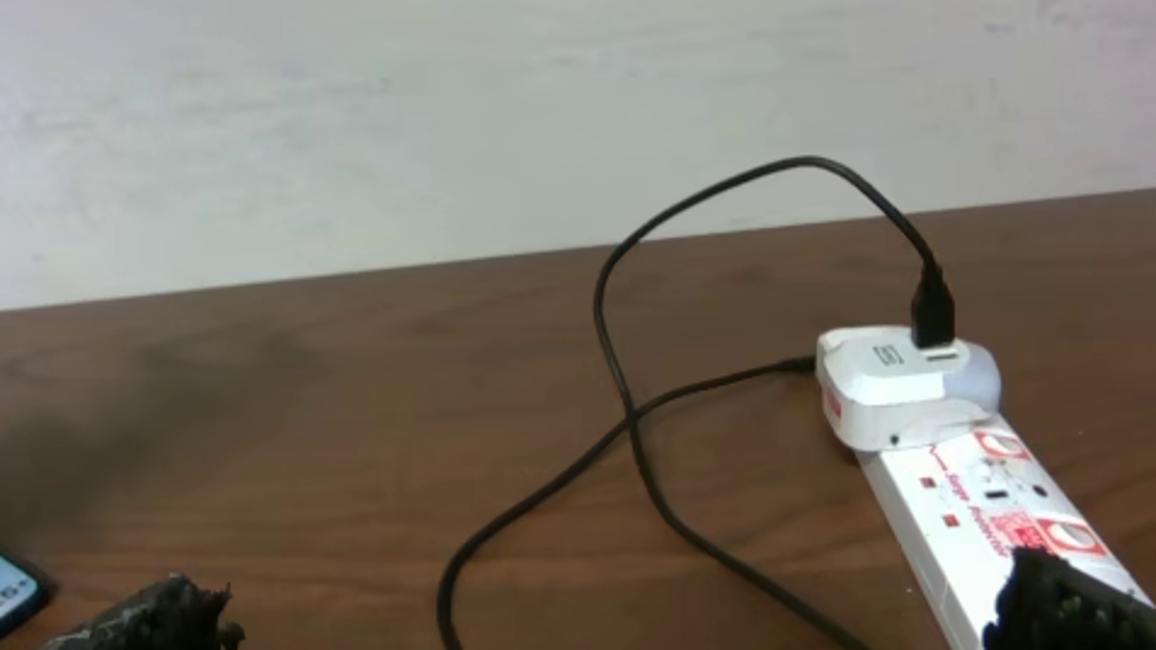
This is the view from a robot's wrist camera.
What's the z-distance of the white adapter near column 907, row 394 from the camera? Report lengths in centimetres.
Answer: Approximately 31.9 cm.
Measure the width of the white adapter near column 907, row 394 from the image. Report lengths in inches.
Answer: It's about 2.8 in across.
